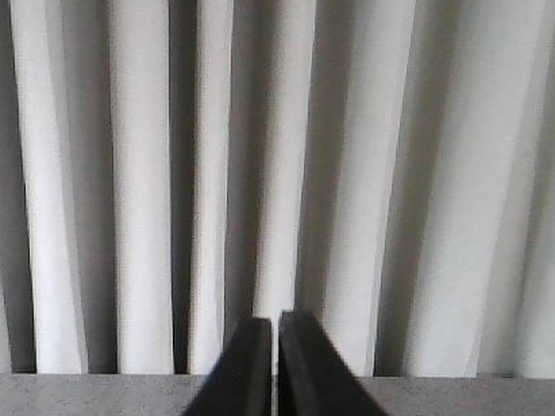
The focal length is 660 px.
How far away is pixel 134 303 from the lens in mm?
731

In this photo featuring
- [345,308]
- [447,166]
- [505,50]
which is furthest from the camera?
[345,308]

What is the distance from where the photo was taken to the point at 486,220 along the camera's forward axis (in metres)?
0.70

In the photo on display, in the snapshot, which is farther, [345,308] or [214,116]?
[345,308]

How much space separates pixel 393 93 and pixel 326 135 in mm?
84

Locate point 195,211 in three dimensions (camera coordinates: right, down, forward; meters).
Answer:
(-0.088, 0.004, 0.705)

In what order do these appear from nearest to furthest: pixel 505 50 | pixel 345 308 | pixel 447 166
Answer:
1. pixel 505 50
2. pixel 447 166
3. pixel 345 308

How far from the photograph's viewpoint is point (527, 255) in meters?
0.76

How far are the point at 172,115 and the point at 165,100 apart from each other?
23 millimetres

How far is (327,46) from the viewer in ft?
2.15

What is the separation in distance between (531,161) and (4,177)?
0.56 metres

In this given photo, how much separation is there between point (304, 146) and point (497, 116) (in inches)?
7.64

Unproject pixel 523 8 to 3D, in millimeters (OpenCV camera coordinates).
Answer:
(228, -185, 611)

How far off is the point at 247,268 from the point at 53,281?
207 millimetres

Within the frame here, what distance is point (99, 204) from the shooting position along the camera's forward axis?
716mm

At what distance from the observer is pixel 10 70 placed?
671 millimetres

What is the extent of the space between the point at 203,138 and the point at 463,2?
0.29 m

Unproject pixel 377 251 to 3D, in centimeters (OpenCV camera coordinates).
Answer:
(10.8, 4.7, 71.6)

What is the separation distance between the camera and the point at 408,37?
626mm

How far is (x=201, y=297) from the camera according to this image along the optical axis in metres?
0.73

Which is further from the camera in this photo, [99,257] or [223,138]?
[99,257]

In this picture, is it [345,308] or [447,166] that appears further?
[345,308]

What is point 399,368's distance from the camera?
803 mm
